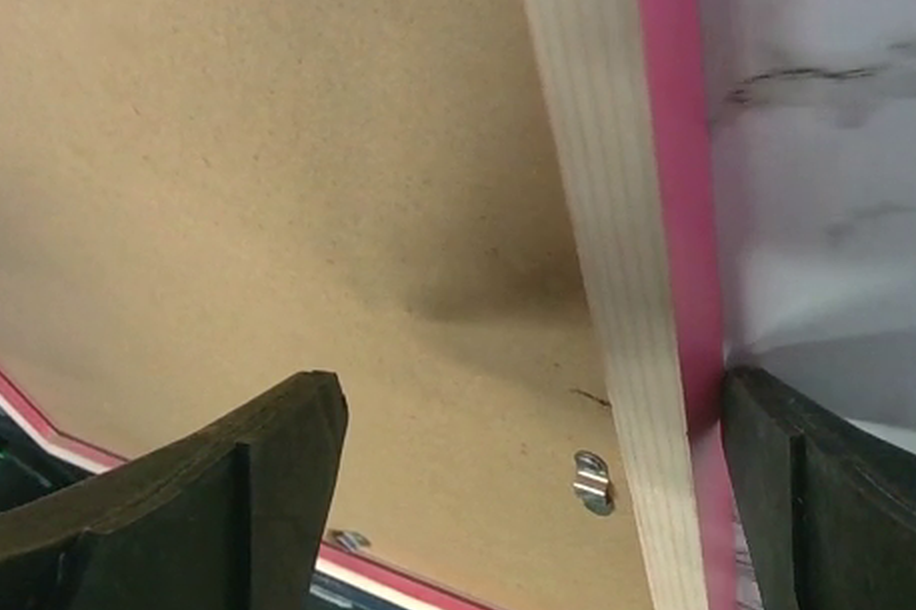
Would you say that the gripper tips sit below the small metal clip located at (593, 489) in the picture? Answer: Nope
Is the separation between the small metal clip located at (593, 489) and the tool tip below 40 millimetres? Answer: Nope
